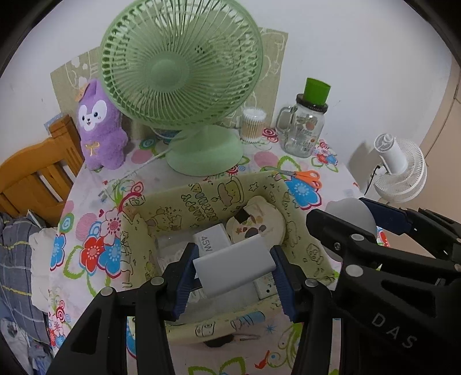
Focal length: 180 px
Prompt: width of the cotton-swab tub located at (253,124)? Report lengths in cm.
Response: Around 5.8 centimeters

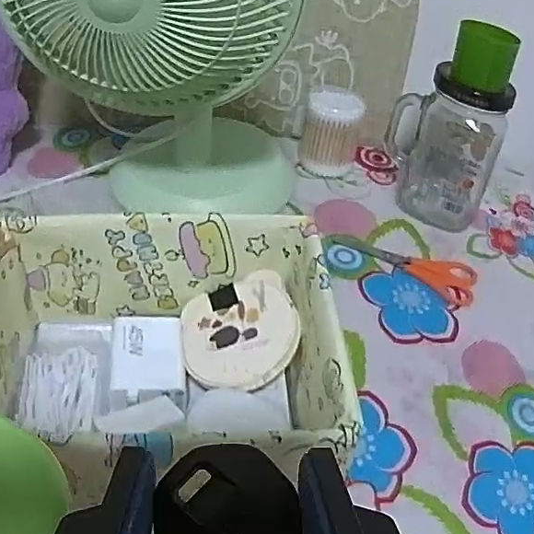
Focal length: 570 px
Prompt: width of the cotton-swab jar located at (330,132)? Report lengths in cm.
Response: Around 5.4 centimeters

